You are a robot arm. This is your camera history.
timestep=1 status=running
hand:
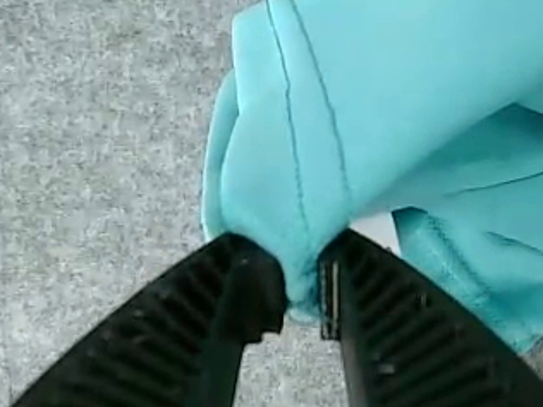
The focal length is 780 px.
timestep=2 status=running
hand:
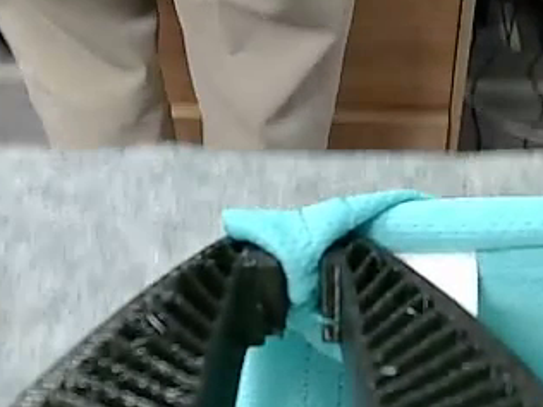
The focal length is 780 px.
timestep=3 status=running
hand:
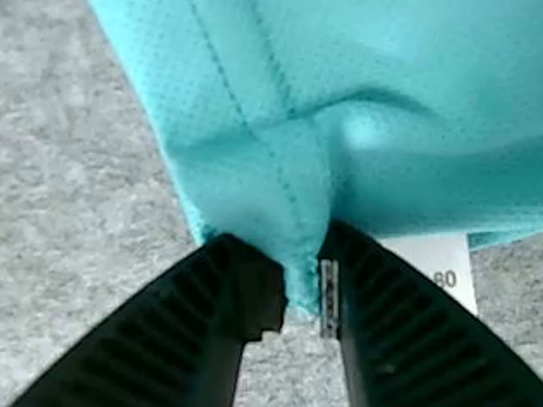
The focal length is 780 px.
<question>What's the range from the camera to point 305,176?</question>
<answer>Approximately 12.2 centimetres.</answer>
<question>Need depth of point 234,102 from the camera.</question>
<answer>Approximately 11.6 centimetres.</answer>
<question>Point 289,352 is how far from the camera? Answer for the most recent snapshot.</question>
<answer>Approximately 17.2 centimetres.</answer>
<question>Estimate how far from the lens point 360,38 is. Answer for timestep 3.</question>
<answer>Approximately 11.1 centimetres.</answer>
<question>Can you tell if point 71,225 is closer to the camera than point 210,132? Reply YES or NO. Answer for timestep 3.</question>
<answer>NO.</answer>
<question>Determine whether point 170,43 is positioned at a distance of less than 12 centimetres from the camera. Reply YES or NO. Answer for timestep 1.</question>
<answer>NO.</answer>
